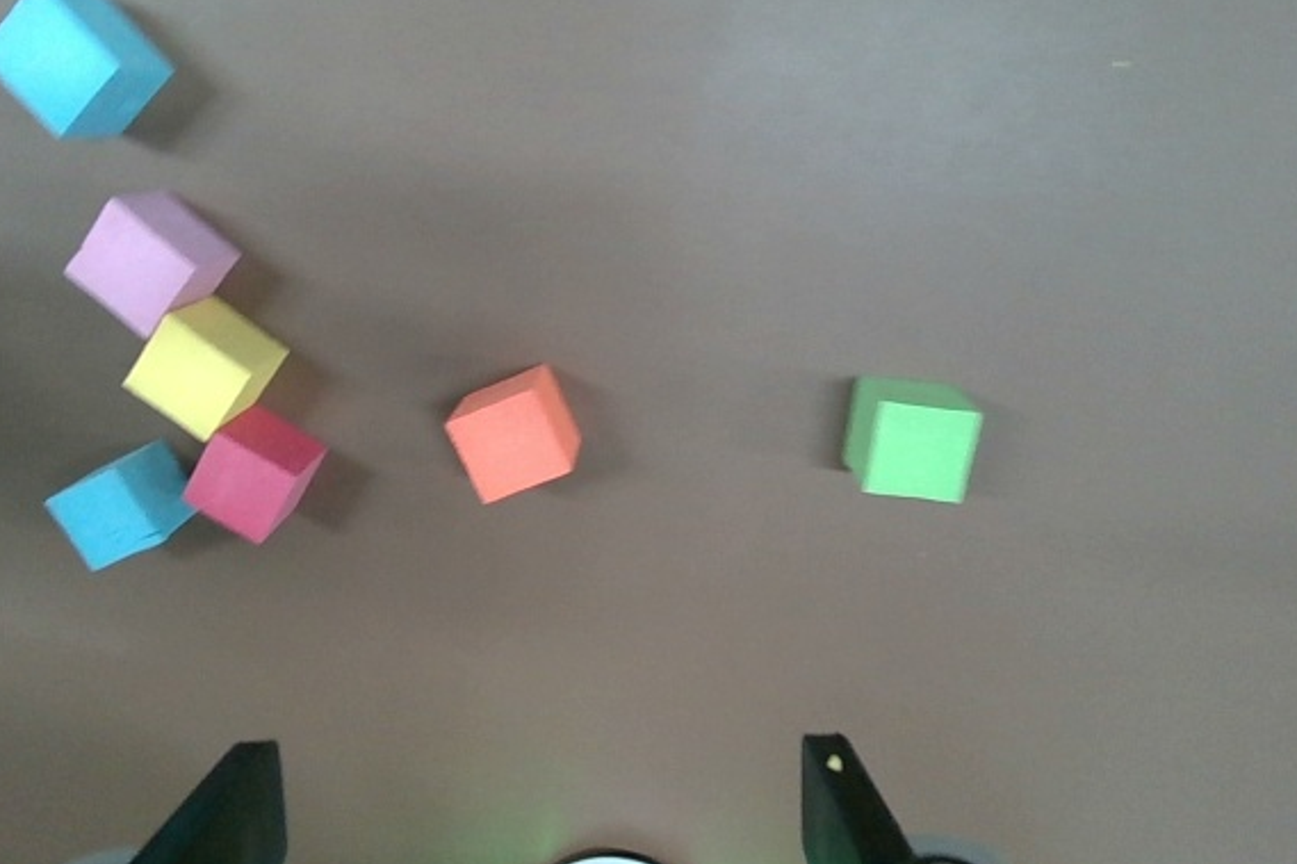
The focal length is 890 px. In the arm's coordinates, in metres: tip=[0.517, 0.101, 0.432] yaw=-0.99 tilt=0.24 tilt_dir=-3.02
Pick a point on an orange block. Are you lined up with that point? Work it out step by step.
Orange block: pixel (511, 434)
Going straight down, the gripper lands at: (650, 301)
Gap right in the picture ≈ -0.085 m
Gap up in the picture ≈ -0.072 m
Picture right, in the arm's axes = (cos(yaw), sin(yaw)) = (cos(-0.99), sin(-0.99)) = (0.549, -0.836)
Picture up, in the arm's axes = (-sin(yaw), cos(yaw)) = (0.836, 0.549)
Move = gap right * picture right + gap up * picture up = -0.085 * (0.549, -0.836) + (-0.072) * (0.836, 0.549) = (-0.107, 0.032) m
Goal = tip + move = (0.517, 0.101) + (-0.107, 0.032) = (0.410, 0.133) m
Length of the move = sqrt((-0.107)^2 + 0.032^2) = 0.112 m
Lined up (within 0.02 m)? 0.112 >= 0.02, so no
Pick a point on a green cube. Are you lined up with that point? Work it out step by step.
Green cube: pixel (917, 438)
Going straight down, the gripper lands at: (650, 301)
Gap right in the picture ≈ 0.164 m
Gap up in the picture ≈ -0.071 m
Picture right, in the arm's axes = (cos(yaw), sin(yaw)) = (cos(-0.99), sin(-0.99)) = (0.549, -0.836)
Picture up, in the arm's axes = (-sin(yaw), cos(yaw)) = (0.836, 0.549)
Move = gap right * picture right + gap up * picture up = 0.164 * (0.549, -0.836) + (-0.071) * (0.836, 0.549) = (0.031, -0.176) m
Goal = tip + move = (0.517, 0.101) + (0.031, -0.176) = (0.548, -0.075) m
Length of the move = sqrt(0.031^2 + (-0.176)^2) = 0.179 m
Lined up (within 0.02 m)? 0.179 >= 0.02, so no
